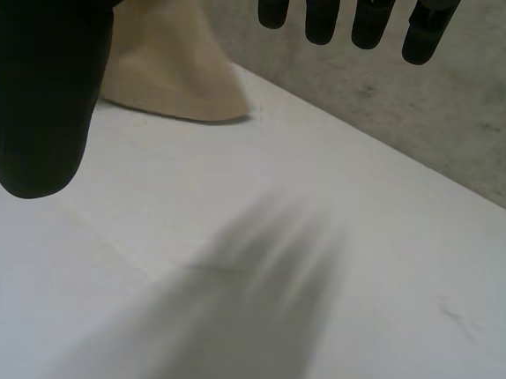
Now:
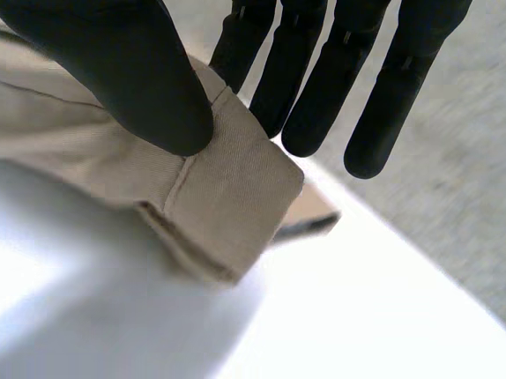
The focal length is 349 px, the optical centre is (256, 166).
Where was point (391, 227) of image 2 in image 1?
[445, 175]
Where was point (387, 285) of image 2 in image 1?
[444, 225]
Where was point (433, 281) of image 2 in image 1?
[494, 217]
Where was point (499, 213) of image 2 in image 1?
out of view
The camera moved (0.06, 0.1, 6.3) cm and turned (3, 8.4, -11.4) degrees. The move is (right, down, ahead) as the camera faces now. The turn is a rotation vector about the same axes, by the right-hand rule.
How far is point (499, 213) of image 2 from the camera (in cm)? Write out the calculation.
Same point in image 1: out of view, so can't triangulate
Depth ≈ 54.1 cm
